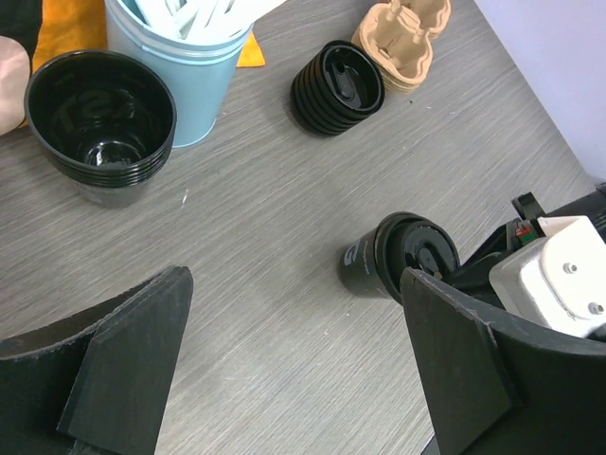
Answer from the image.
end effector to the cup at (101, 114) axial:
18.3cm.
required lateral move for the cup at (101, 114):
Left.
